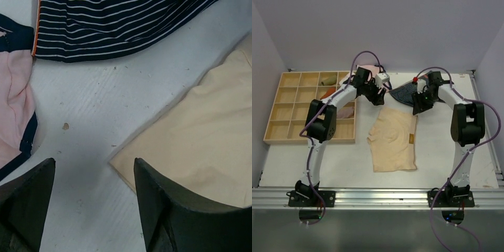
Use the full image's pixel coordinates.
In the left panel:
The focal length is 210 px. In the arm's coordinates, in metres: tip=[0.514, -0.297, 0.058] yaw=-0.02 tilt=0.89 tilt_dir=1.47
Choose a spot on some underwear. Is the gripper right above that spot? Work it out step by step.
Underwear: at (213, 142)
Going straight down, the gripper lands at: (92, 156)
Offset right in the image: about 0.122 m
Offset up in the image: about 0.013 m
Image right, in the arm's axes = (cos(yaw), sin(yaw)) = (cos(-0.02), sin(-0.02)) = (1.000, -0.020)
Image up, in the arm's axes = (-sin(yaw), cos(yaw)) = (0.020, 1.000)
Move = offset right * image right + offset up * image up = 0.122 * (1.000, -0.020) + 0.013 * (0.020, 1.000) = (0.122, 0.011) m
New position = tip + move = (0.514, -0.297) + (0.122, 0.011) = (0.636, -0.286) m
Length of the move = sqrt(0.122^2 + 0.011^2) = 0.122 m
Lined up (within 0.02 m)? 0.122 >= 0.02, so no
